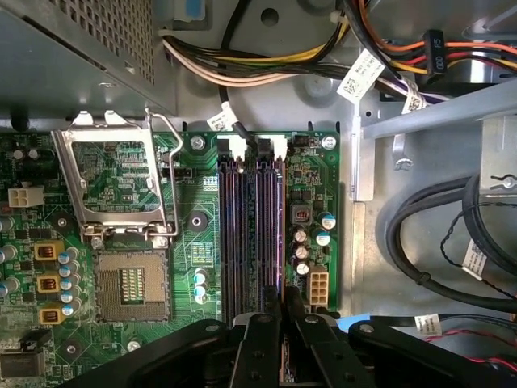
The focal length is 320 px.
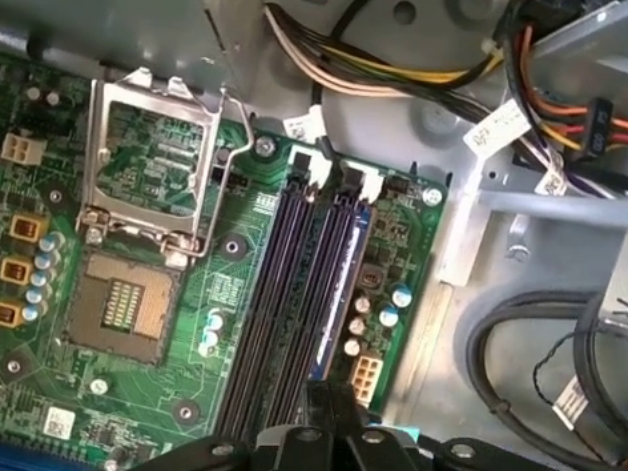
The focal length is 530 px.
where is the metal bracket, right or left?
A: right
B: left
B

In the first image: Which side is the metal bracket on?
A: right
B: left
A

